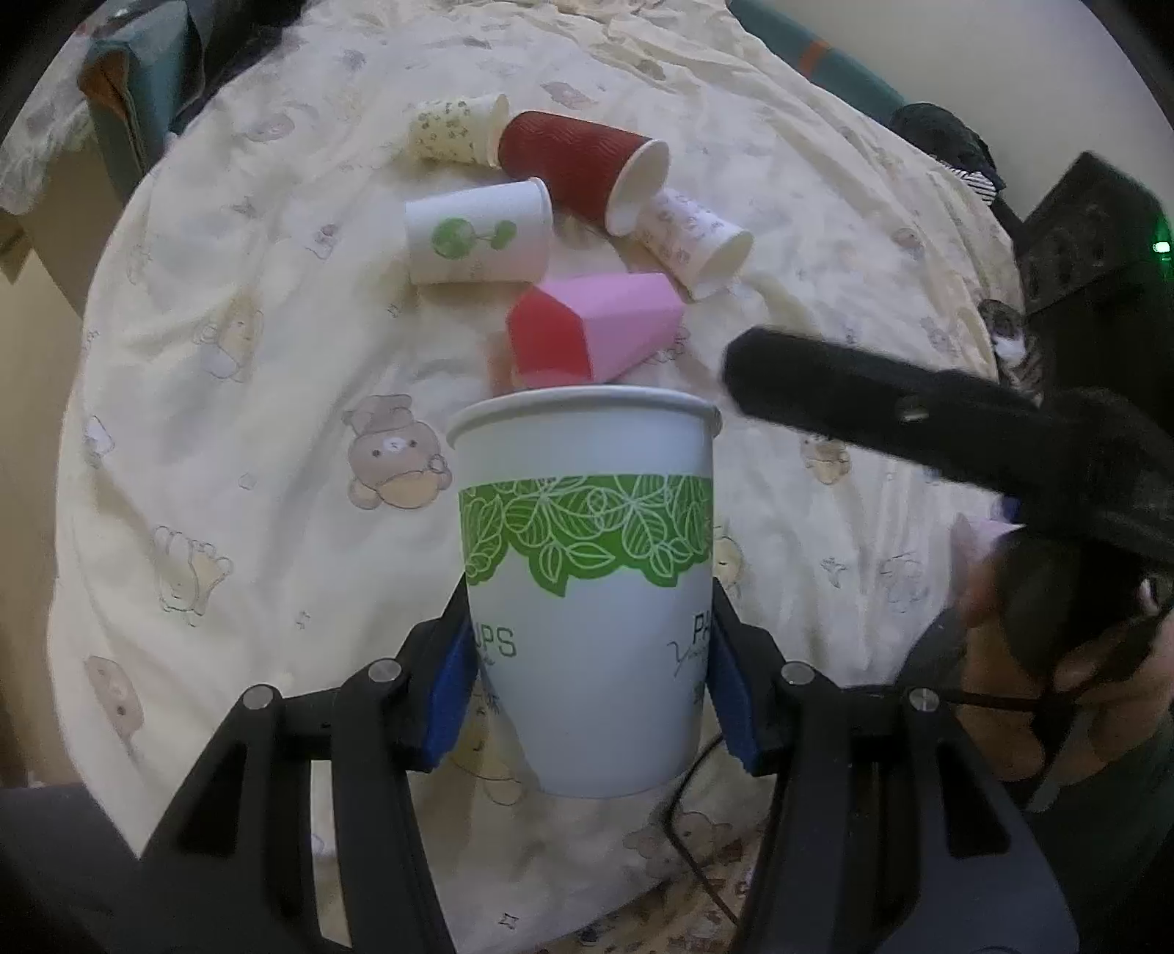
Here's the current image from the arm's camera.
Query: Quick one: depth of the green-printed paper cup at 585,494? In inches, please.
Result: I'd say 3.2 inches.
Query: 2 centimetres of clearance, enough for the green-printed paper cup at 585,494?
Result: no
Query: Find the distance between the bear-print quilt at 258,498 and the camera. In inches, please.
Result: I'd estimate 7.0 inches.
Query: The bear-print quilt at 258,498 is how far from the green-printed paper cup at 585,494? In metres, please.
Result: ~0.188 metres
